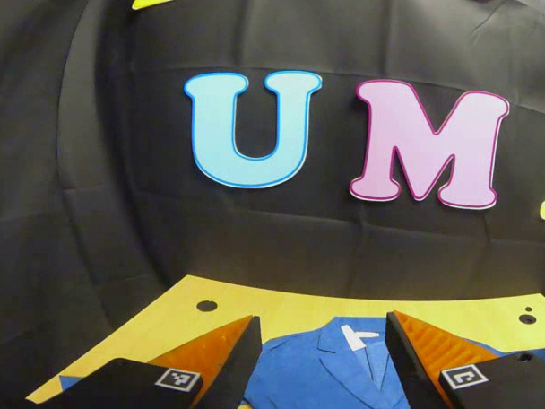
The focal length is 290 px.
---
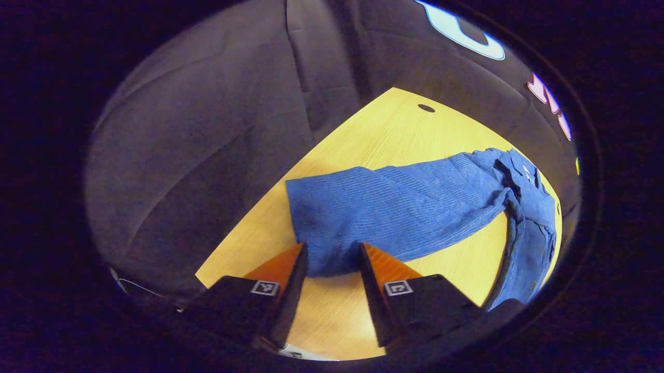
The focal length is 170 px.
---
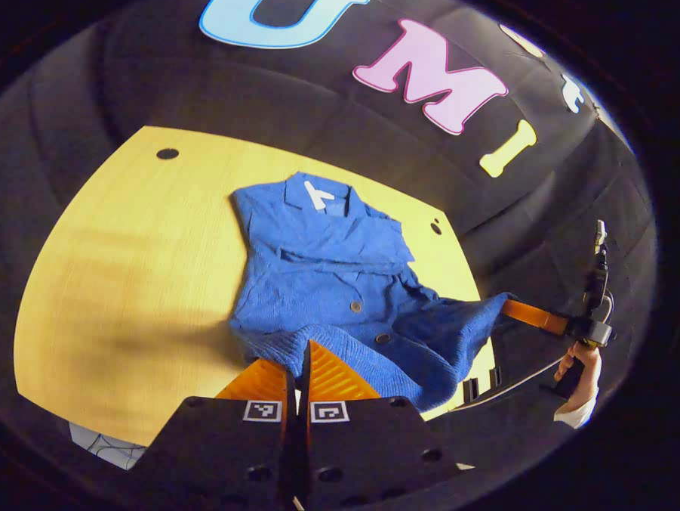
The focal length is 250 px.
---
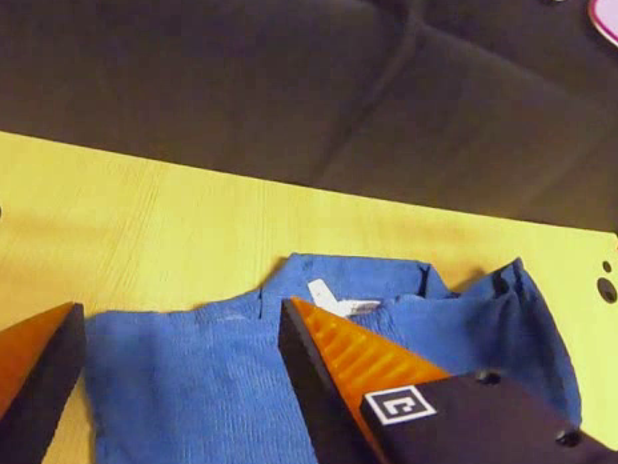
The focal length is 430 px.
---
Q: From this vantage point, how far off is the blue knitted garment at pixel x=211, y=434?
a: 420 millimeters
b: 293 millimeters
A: b
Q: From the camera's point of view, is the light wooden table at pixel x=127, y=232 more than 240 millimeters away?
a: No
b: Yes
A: b
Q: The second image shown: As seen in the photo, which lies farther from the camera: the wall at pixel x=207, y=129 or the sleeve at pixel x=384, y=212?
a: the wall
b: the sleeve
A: a
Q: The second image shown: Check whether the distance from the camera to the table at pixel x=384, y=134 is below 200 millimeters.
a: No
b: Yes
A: a
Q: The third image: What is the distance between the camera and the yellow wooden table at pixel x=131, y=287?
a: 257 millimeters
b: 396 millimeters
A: a
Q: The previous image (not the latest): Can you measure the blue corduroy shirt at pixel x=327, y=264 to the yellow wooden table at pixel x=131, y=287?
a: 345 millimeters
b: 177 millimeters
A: a
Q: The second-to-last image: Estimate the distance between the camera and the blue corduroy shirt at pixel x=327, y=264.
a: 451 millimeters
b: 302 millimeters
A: a
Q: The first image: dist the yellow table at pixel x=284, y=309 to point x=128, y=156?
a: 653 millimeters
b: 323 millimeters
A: a
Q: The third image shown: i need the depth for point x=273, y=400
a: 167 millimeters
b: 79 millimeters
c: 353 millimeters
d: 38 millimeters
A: b
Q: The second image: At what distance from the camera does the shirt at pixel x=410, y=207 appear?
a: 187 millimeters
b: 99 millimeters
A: a
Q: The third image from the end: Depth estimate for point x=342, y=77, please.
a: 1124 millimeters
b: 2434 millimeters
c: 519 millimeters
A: c
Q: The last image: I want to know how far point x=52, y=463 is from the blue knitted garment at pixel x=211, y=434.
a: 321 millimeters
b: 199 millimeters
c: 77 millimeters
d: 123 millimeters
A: d
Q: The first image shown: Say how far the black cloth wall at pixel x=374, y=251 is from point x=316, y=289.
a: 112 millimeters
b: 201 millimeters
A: b
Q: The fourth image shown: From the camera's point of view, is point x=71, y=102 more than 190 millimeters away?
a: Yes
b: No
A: a
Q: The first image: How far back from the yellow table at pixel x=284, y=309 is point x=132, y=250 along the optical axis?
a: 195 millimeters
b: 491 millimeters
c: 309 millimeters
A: a
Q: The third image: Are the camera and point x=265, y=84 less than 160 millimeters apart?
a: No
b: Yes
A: a
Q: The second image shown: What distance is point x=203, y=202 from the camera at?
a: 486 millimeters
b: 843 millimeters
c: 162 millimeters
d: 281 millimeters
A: a
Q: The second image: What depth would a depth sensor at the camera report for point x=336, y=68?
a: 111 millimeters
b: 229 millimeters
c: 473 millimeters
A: c
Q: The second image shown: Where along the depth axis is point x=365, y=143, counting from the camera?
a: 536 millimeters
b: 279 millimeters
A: b
